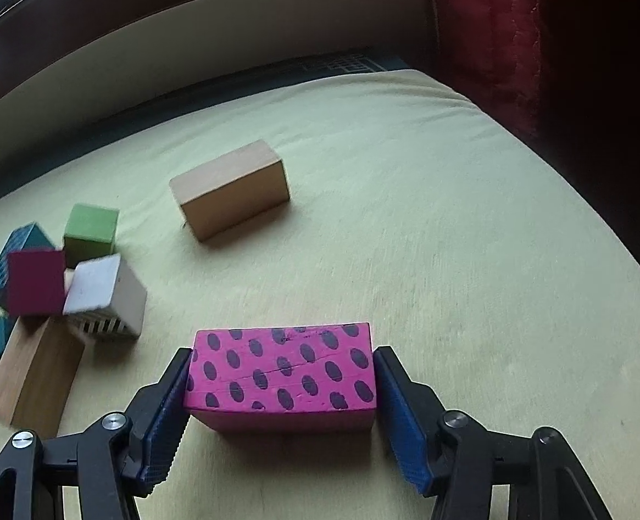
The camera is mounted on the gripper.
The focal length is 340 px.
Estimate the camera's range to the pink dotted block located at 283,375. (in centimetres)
9.0cm
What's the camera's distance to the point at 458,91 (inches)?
12.6in
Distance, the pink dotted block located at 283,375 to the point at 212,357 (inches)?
0.9in
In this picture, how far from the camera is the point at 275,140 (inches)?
9.0in
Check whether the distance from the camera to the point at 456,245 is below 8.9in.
yes
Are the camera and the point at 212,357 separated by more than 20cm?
no
